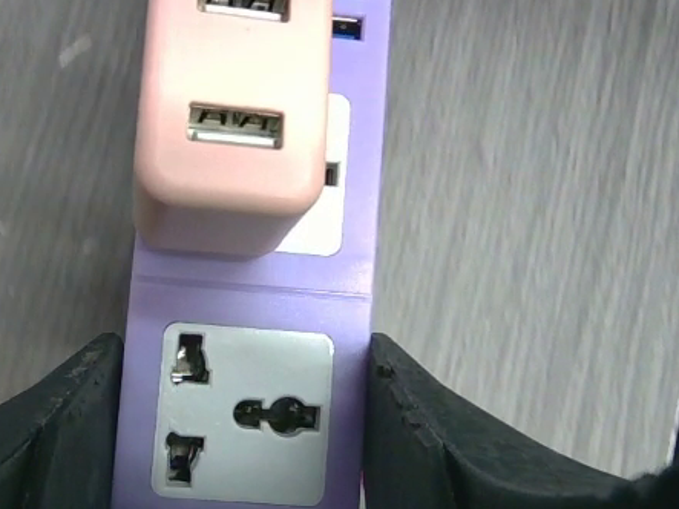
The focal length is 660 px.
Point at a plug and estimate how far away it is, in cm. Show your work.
Location: (230, 140)
Edge pixels: (141, 85), (327, 98)
Size in pixels = sqrt((327 - 141)**2 + (98 - 85)**2) = 186 px
Real size ~ 2.5 cm
Depth = focal length * real size / size in pixels = 660 * 2.5 / 186 = 8.9 cm
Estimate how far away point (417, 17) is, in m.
0.174
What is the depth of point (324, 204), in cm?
13.4
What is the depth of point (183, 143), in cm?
8.5
